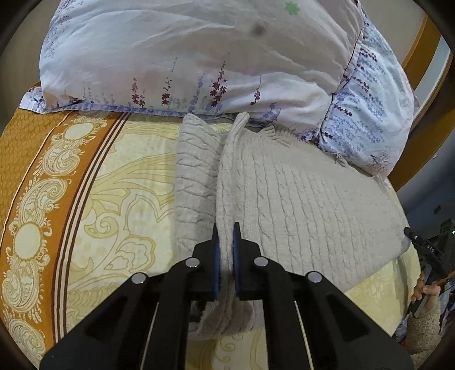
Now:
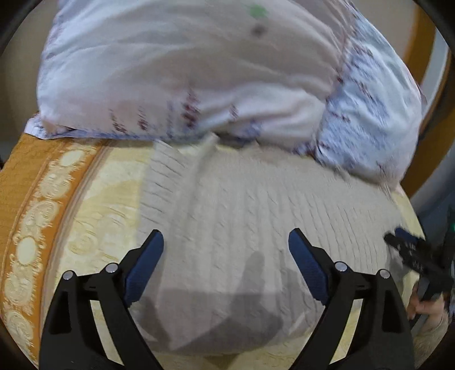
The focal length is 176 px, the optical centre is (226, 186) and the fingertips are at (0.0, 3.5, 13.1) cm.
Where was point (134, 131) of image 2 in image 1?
[153, 105]
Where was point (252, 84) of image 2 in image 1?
[275, 72]
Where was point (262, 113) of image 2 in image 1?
[281, 99]
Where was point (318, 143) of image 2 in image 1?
[322, 132]
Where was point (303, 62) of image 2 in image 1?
[320, 59]
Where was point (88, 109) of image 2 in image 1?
[106, 78]
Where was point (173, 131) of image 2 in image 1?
[196, 108]
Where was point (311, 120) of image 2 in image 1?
[319, 111]
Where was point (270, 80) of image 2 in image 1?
[290, 71]
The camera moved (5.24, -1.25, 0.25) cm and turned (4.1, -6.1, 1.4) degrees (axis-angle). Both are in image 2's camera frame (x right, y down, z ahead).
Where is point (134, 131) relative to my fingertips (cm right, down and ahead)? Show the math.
Match in image 1: (153, 105)
Lens distortion: too large to triangulate
Estimated depth ≈ 20.7 cm
Right of the camera ≈ -12.5 cm
Down from the camera ≈ -7.4 cm
Offset = (right, down, depth) - fingertips = (-12.5, -7.4, 20.7) - (0.0, 3.5, 13.1) = (-12.5, -10.9, 7.6) cm
Between the fingers? no
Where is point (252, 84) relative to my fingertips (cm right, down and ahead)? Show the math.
Match in image 1: (275, 72)
Lens distortion: too large to triangulate
Estimated depth ≈ 19.8 cm
Right of the camera ≈ 3.3 cm
Down from the camera ≈ -13.1 cm
Offset = (right, down, depth) - fingertips = (3.3, -13.1, 19.8) - (0.0, 3.5, 13.1) = (3.3, -16.6, 6.7) cm
Between the fingers? no
